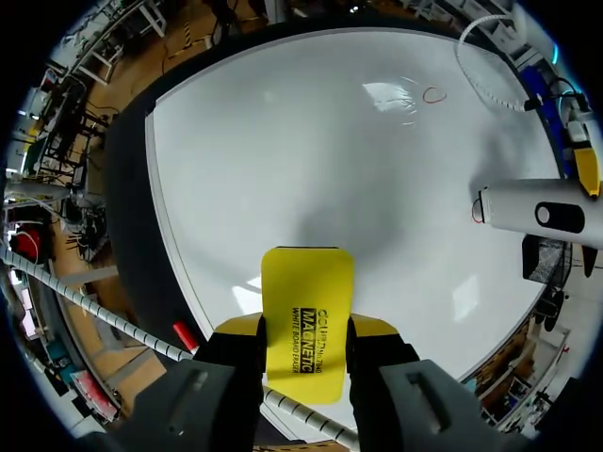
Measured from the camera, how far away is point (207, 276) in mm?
182

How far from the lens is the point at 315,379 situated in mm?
95

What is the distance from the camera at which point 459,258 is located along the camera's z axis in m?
0.177

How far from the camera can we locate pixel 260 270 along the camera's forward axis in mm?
181

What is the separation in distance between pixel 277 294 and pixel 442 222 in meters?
0.184

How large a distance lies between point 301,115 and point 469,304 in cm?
30.2

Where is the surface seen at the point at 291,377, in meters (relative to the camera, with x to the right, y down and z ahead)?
(-0.009, 0.087, 0.095)

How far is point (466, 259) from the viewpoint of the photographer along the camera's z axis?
17.7cm

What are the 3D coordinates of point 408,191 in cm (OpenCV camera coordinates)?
(10.2, -3.9, 17.8)

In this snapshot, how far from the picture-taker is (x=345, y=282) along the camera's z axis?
9.6 centimetres

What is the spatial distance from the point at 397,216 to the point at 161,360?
0.376m

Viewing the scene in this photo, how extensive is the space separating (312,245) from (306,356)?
10.3 cm

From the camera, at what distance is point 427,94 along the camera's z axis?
0.175 meters

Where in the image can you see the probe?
(537, 212)

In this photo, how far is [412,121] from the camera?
0.579ft

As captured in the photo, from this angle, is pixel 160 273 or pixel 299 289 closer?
pixel 299 289

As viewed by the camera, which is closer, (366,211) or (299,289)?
(299,289)
